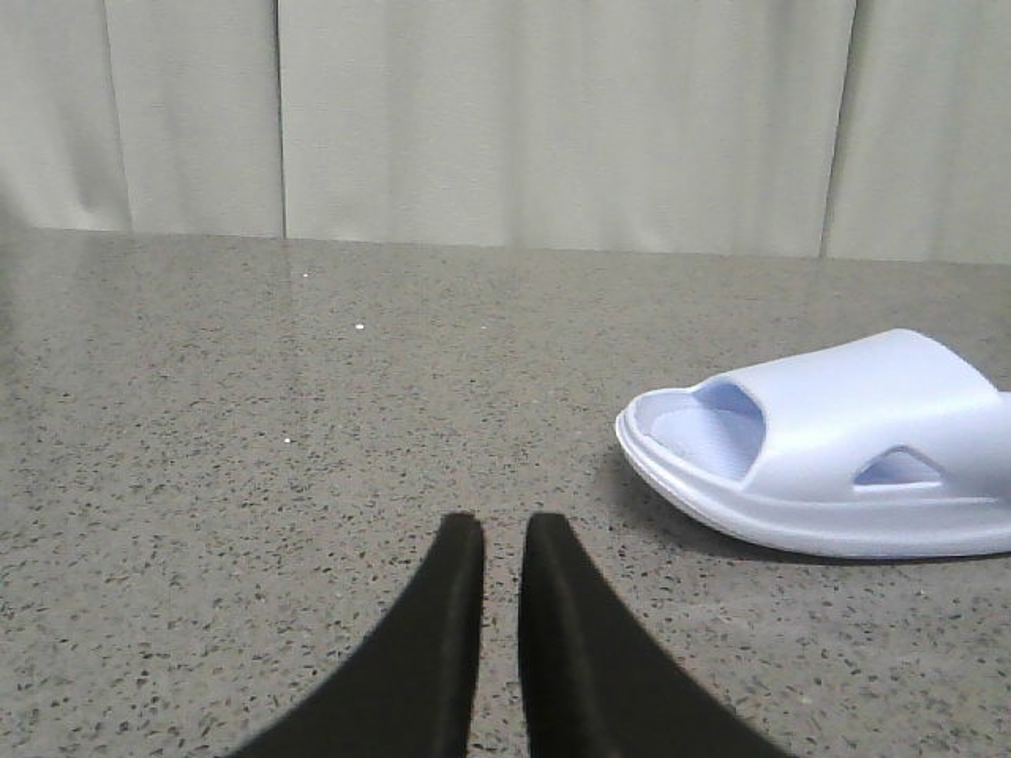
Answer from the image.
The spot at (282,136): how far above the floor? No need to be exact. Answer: 3 inches
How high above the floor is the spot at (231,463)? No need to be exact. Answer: 0 inches
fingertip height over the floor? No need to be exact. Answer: 4 inches
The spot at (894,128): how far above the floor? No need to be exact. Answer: 4 inches
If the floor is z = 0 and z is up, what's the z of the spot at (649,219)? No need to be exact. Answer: 1 inch
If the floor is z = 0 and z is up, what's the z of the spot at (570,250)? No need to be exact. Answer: 0 inches
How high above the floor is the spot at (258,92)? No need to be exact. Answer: 4 inches
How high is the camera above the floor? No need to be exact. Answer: 7 inches
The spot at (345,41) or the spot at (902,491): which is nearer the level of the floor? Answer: the spot at (902,491)
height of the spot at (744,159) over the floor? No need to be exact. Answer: 3 inches
